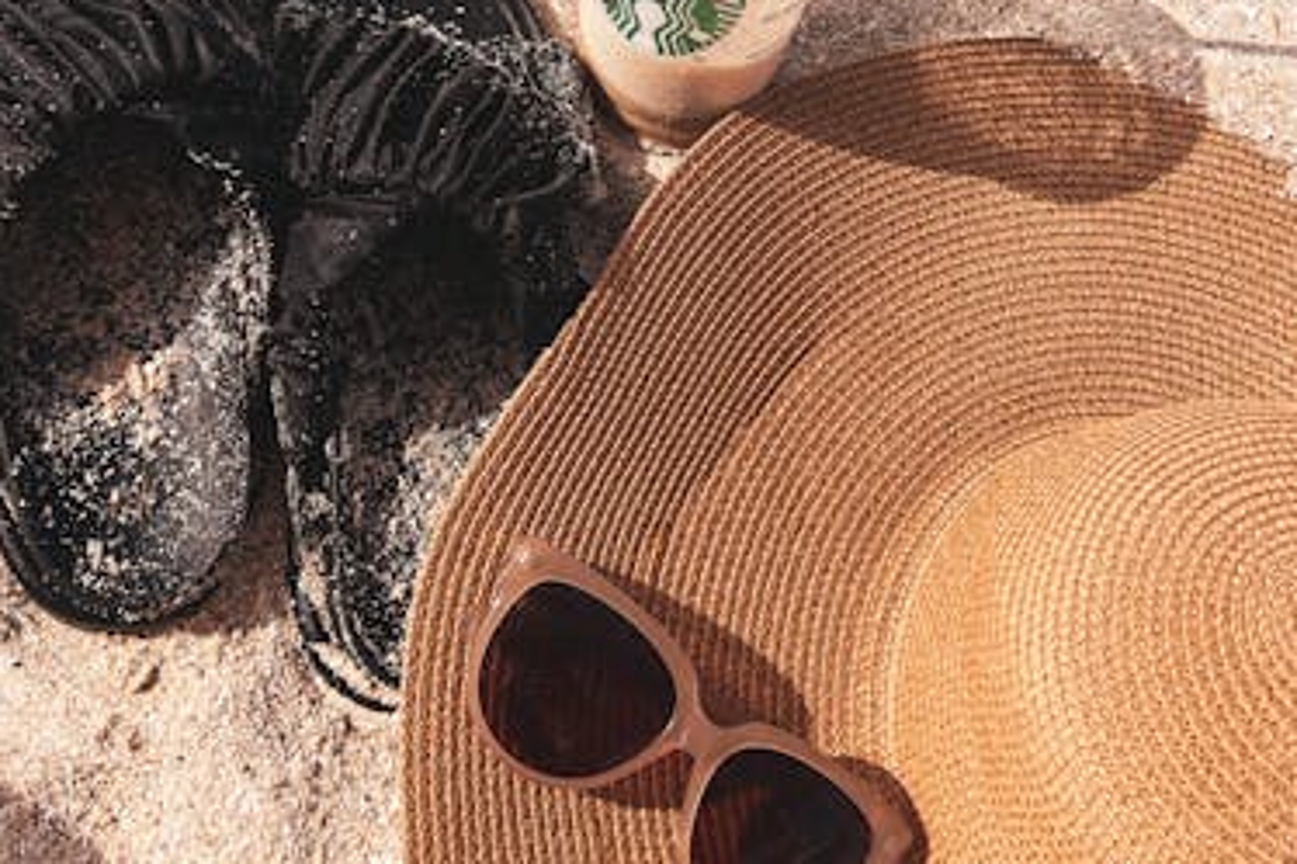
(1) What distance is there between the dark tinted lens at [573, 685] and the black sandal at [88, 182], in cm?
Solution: around 25.4 centimeters
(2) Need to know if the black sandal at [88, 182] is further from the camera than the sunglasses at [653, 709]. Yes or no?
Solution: yes
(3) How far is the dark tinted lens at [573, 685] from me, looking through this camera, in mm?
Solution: around 633 millimeters
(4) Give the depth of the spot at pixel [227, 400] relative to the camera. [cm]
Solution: around 73.7 centimeters
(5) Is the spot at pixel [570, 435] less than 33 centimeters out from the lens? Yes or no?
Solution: no
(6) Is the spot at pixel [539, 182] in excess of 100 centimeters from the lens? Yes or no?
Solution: no
